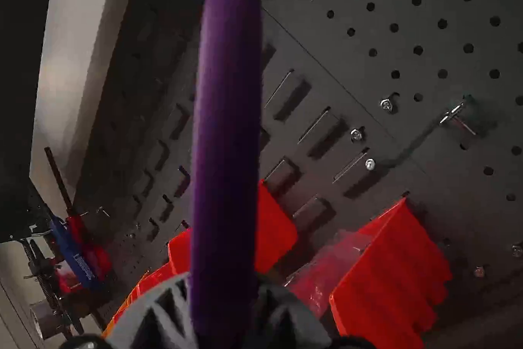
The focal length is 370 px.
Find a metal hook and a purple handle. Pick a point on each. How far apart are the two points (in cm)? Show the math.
Metal hook: at (455, 116), depth ≈ 25.7 cm
Purple handle: at (226, 141), depth ≈ 7.3 cm
Offset across the image ≈ 17.7 cm
Depth offset = 25.7 - 7.3 = 18.4 cm
Straight-line distance = √(offset across the image² + depth offset²) = √(17.7² + 18.4²) = 25.5 cm
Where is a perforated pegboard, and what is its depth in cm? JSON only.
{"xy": [476, 8], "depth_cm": 22.9}
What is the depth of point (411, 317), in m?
0.233
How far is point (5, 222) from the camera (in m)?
1.042
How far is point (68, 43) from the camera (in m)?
0.847
